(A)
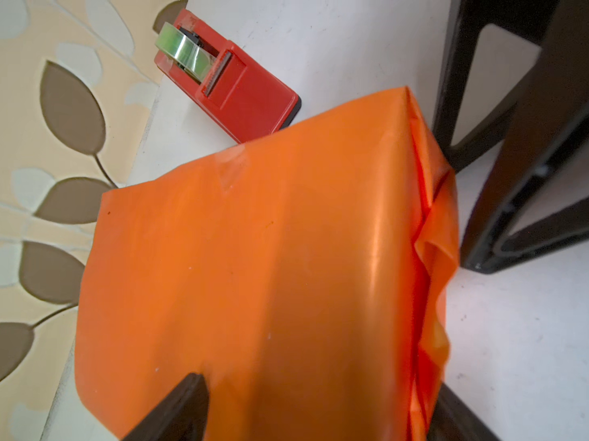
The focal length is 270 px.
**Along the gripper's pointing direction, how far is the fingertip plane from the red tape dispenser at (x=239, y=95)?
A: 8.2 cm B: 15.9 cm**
B: 15.9 cm

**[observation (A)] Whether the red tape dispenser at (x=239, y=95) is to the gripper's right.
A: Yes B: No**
B: No

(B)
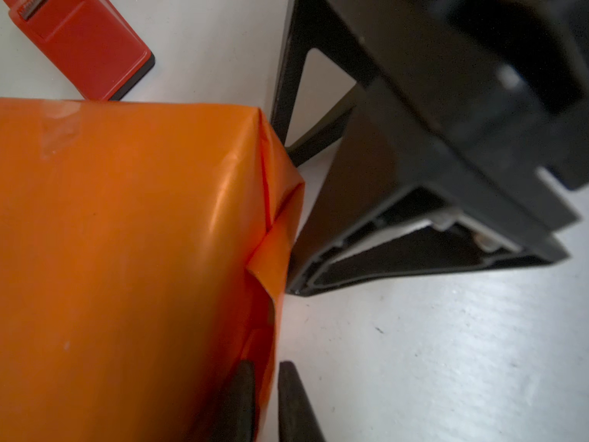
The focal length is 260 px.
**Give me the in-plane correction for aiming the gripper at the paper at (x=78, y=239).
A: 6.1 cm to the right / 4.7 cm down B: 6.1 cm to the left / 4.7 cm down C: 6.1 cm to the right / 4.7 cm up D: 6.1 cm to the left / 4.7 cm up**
D: 6.1 cm to the left / 4.7 cm up

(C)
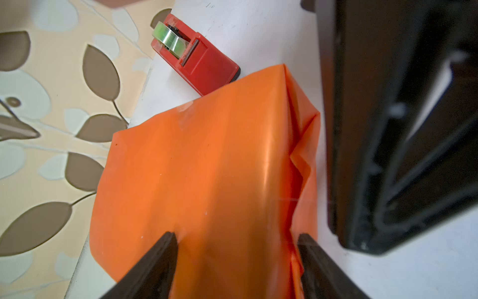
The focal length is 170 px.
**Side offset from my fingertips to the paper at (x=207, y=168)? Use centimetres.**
1.8 cm to the left.

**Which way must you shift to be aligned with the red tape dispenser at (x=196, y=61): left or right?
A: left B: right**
A: left

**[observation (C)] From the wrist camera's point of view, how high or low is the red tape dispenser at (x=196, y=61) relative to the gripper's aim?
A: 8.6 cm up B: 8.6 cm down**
A: 8.6 cm up

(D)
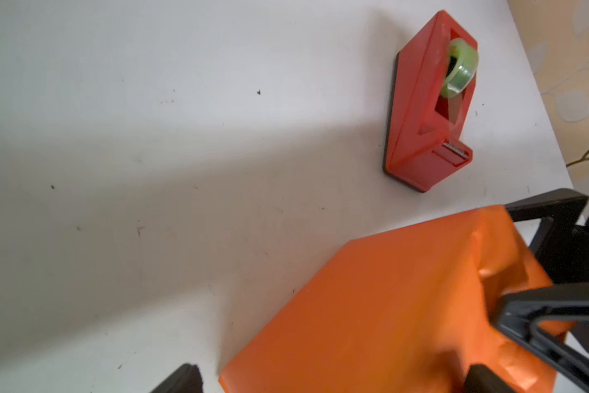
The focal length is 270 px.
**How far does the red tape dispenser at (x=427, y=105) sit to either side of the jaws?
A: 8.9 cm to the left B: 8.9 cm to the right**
B: 8.9 cm to the right

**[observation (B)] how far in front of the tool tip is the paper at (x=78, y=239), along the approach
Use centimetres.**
1.4 cm.

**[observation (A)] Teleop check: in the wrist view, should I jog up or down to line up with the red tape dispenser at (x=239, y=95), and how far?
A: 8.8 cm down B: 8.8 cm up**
B: 8.8 cm up

